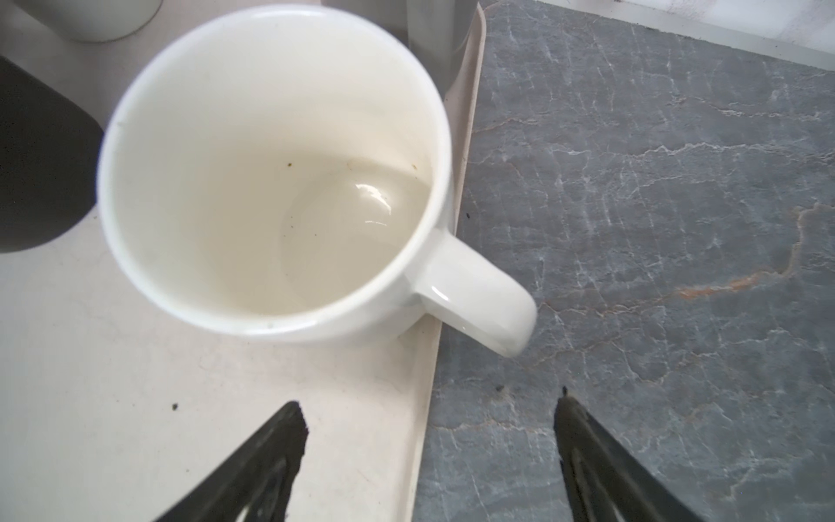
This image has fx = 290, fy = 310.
How much more forward travel do the fingers need to be level with the tray at (131, 396)? around 3.1 cm
How far must I translate sideways so my jaws align with the tray at (131, 396)? 13.2 cm left
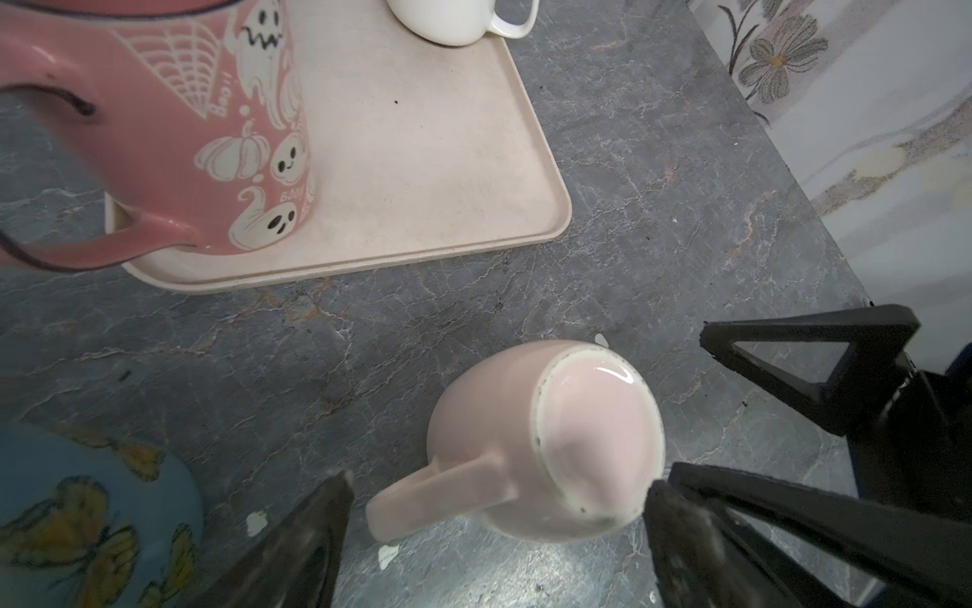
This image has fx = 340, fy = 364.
How much more forward travel do the fingers need to be level with the beige tray at (433, 159)? around 20.8 cm
How far must I translate sideways so my jaws align with the beige tray at (433, 159)? 4.4 cm left
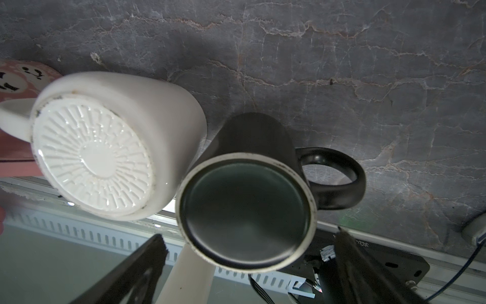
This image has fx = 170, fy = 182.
How much more forward travel do the fingers need to be level with the mug at (114, 130)? around 2.6 cm
How far must I translate sideways so my jaws align with the mug at (114, 130)? 7.2 cm left
